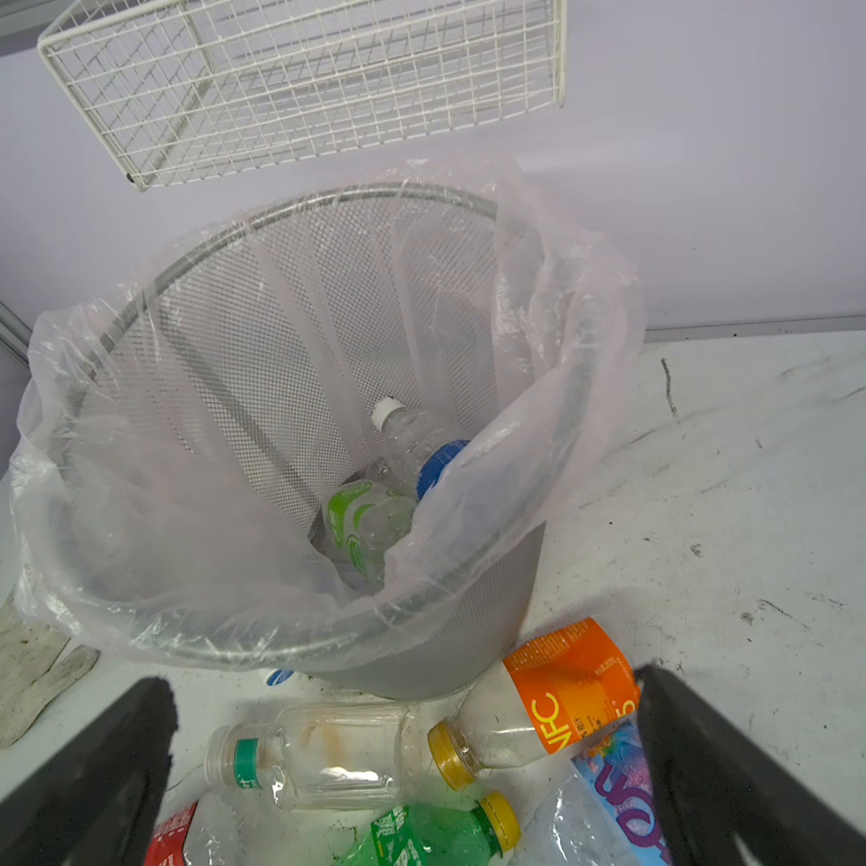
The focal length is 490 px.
How deep is the green bottle at column 418, row 834 relative to the fingertips, in the gripper's pointing direction? Report lengths in cm.
Answer:
I'd say 11 cm.
Whether the green bottle at column 418, row 834 is to the gripper's right. Reply YES or NO.
Answer:
YES
